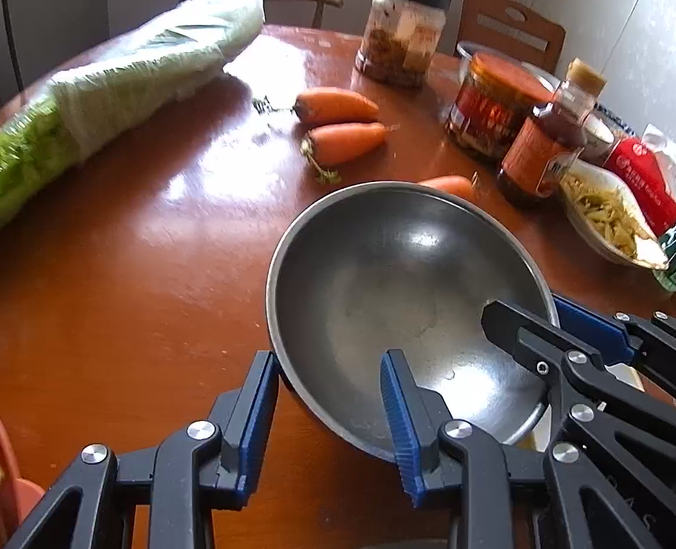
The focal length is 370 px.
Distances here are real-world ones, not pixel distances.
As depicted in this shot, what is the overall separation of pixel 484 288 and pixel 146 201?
8.73 inches

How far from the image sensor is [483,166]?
1.139 feet

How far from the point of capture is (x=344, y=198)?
0.147m

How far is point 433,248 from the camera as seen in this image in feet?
0.537

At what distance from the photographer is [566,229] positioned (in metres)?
0.320

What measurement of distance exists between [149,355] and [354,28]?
1.268m

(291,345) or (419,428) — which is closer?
(419,428)

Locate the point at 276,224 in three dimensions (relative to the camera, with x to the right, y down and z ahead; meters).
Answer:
(-0.041, -0.033, 0.240)

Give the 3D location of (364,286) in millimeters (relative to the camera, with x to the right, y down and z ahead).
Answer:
(12, 5, 156)

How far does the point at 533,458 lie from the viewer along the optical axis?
0.233 feet

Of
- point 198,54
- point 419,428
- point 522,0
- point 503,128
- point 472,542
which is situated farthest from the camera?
point 522,0

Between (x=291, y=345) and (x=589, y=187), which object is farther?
(x=589, y=187)

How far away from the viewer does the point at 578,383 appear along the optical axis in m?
0.089

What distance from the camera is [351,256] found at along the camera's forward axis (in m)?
0.155

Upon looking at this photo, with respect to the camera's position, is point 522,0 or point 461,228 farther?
point 522,0

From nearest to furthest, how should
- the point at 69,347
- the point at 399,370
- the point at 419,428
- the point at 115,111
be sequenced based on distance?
the point at 419,428
the point at 399,370
the point at 69,347
the point at 115,111

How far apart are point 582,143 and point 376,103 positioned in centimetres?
22.7

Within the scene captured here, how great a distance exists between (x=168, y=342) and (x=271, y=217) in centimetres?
11.0

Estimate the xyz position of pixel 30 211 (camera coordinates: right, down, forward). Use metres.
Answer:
(-0.232, -0.046, 0.199)

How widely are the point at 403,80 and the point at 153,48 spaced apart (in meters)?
0.304

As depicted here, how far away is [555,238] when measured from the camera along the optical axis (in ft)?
1.003

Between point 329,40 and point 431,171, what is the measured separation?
13.38 inches

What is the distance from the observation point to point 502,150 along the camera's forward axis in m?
0.328
